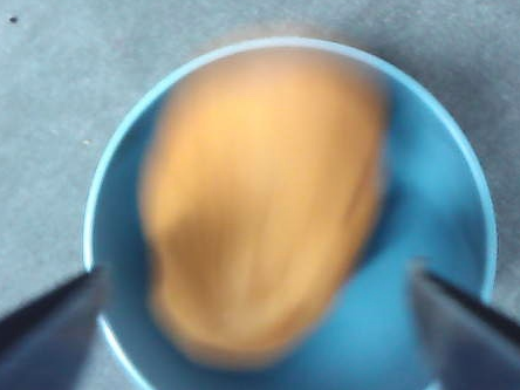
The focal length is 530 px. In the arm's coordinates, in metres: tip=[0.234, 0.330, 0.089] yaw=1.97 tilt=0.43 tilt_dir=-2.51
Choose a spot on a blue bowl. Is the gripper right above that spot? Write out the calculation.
Blue bowl: at (355, 378)
Where the gripper would land: (271, 266)
Offset right in the picture ≈ 0.026 m
Offset up in the picture ≈ -0.037 m
Picture right, in the arm's axes = (cos(yaw), sin(yaw)) = (cos(1.97), sin(1.97)) = (-0.389, 0.921)
Picture up, in the arm's axes = (-sin(yaw), cos(yaw)) = (-0.921, -0.389)
Move = offset right × picture right + offset up × picture up = 0.026 × (-0.389, 0.921) + (-0.037) × (-0.921, -0.389) = (0.024, 0.038) m
New position = tip + move = (0.234, 0.330) + (0.024, 0.038) = (0.258, 0.368) m
Length of the move = √(0.024² + 0.038²) = 0.045 m
Lined up (within 0.02 m)? 0.045 ≥ 0.02, so no
